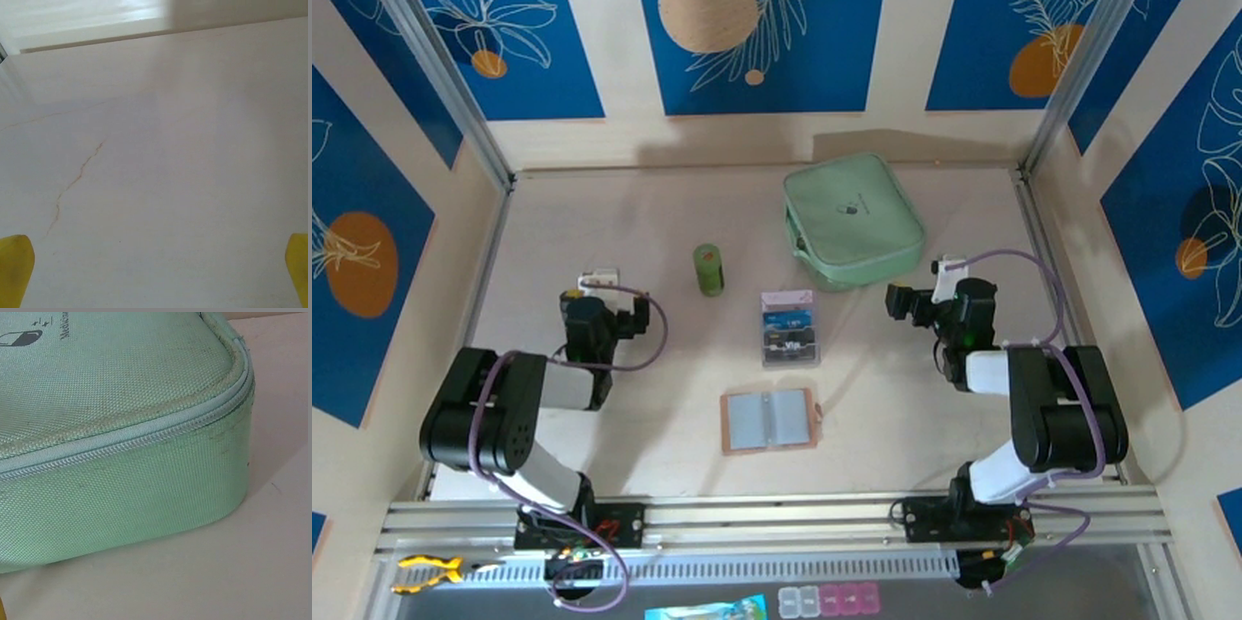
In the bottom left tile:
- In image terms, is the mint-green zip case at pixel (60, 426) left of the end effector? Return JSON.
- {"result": true}
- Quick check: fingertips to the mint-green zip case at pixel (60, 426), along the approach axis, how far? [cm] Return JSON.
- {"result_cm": 6.6}
